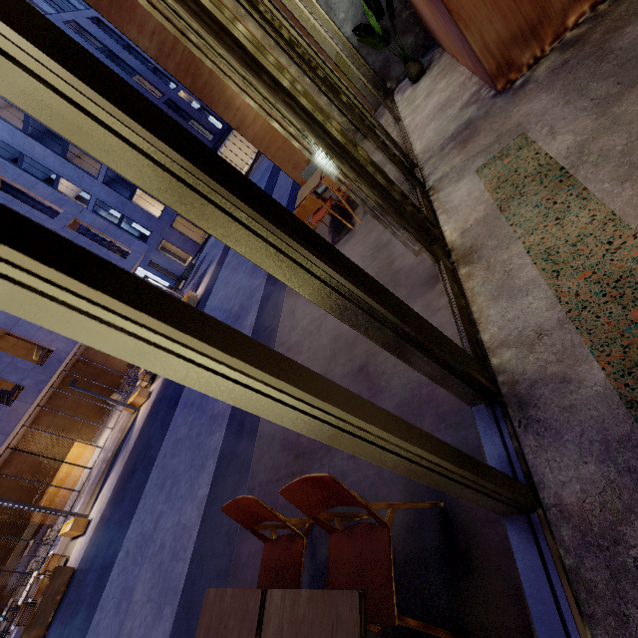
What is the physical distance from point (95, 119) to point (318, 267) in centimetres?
84

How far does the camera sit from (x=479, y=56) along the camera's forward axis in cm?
342

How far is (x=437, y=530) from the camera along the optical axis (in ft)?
6.15

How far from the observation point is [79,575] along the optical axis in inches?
345

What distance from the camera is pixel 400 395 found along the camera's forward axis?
102 inches

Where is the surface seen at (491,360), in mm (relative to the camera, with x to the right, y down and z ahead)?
(1157, 277, 2135)

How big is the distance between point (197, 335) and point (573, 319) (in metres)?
2.10

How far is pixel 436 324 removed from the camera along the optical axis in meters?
2.68

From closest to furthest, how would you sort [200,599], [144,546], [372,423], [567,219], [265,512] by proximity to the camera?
[372,423] → [265,512] → [567,219] → [200,599] → [144,546]

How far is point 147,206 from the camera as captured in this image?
34062 mm

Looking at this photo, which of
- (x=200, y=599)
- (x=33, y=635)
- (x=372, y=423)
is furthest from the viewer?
(x=33, y=635)

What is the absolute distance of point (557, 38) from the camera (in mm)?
3275

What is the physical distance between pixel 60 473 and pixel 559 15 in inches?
946

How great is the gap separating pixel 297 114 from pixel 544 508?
2637 mm

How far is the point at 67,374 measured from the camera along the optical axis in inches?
821

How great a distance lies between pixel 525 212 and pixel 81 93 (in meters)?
2.83

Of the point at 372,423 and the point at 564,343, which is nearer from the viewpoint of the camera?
the point at 372,423

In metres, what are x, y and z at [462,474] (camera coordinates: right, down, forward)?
(0.55, 0.60, 1.24)

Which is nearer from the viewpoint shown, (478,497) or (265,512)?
(478,497)

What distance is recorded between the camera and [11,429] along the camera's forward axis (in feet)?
42.0

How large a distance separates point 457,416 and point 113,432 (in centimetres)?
1882

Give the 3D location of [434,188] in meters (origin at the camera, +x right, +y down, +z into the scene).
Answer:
(1.35, -1.53, 3.75)

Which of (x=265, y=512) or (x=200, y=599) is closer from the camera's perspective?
(x=265, y=512)
